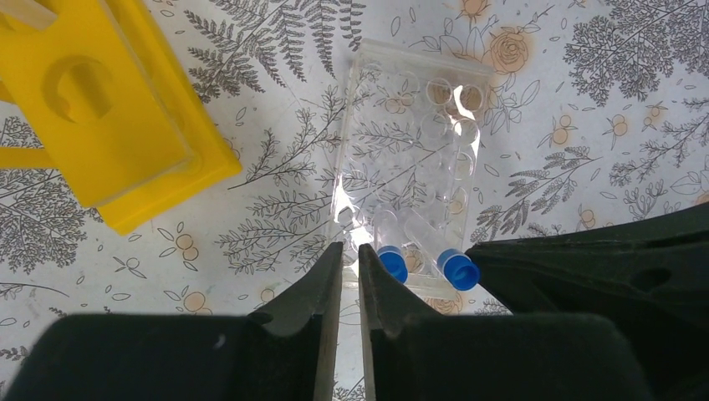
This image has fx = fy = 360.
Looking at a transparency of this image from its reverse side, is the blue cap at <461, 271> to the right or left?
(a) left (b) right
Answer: (a)
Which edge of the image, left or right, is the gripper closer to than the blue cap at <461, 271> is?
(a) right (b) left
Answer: (b)
